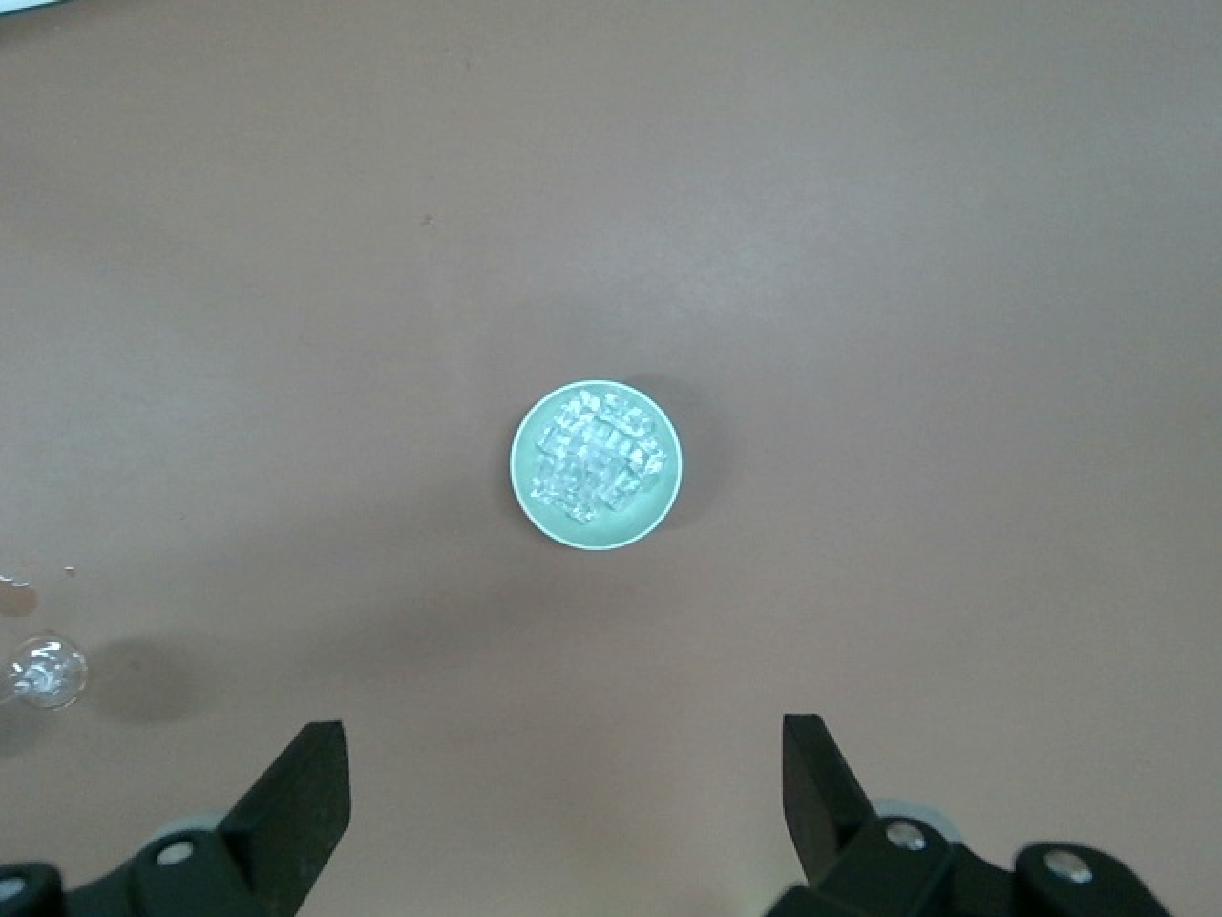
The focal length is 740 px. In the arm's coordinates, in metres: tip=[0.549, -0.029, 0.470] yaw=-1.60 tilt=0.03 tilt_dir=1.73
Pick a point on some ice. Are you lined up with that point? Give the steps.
Ice: pixel (592, 463)
Where the gripper would land: (614, 468)
Error right in the picture: about -0.017 m
Error up in the picture: about 0.006 m
Picture right, in the arm's axes = (cos(yaw), sin(yaw)) = (cos(-1.60), sin(-1.60)) = (-0.029, -1.000)
Picture up, in the arm's axes = (-sin(yaw), cos(yaw)) = (1.000, -0.029)
Move = error right * picture right + error up * picture up = -0.017 * (-0.029, -1.000) + 0.006 * (1.000, -0.029) = (0.006, 0.017) m
New position = tip + move = (0.549, -0.029) + (0.006, 0.017) = (0.555, -0.012) m
Length of the move = sqrt(0.006^2 + 0.017^2) = 0.018 m
Lined up (within 0.02 m)? 0.018 < 0.02, so yes
